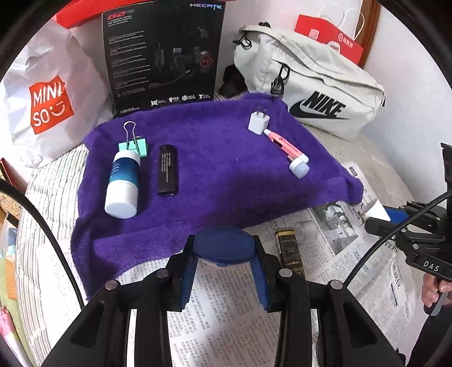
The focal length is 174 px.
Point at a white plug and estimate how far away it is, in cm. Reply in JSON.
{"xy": [258, 121], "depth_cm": 25.9}
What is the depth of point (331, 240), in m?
0.183
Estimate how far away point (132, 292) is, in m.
0.067
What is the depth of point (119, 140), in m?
0.225
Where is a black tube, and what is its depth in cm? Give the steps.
Location: (168, 169)
Opposite edges: (158, 170), (178, 170)
Size in pixels = 178 - 158 = 20 px
Real size ≈ 2.4 cm
Depth = focal length × real size / size in pixels = 174 × 2.4 / 20 = 20.9 cm
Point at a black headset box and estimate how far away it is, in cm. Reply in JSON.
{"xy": [162, 54], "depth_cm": 21.0}
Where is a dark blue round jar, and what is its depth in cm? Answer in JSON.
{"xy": [222, 244], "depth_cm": 10.0}
